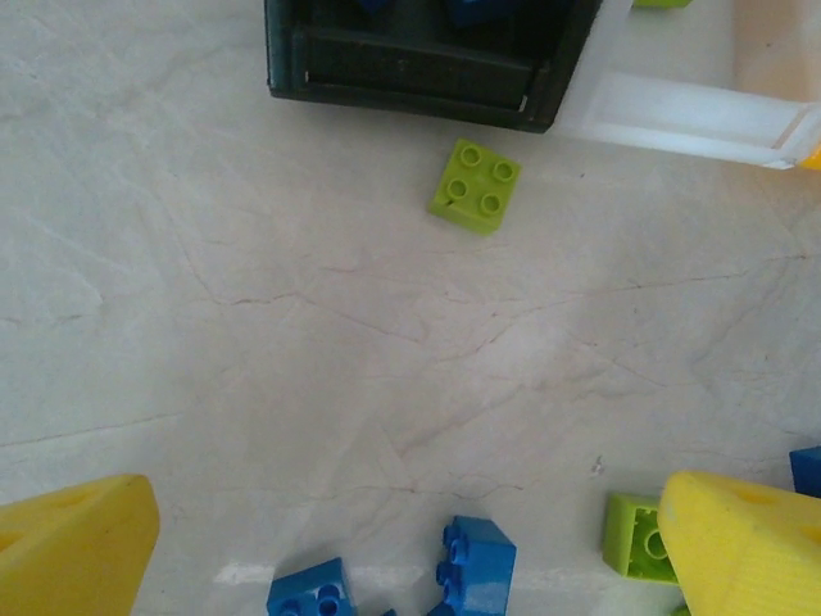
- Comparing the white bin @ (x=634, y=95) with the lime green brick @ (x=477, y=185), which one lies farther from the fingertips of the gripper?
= white bin
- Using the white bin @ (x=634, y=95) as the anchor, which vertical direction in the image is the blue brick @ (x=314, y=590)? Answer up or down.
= down
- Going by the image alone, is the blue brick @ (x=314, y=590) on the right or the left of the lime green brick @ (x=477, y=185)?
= left
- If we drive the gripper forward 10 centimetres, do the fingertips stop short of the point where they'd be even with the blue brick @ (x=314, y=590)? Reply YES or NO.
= NO.
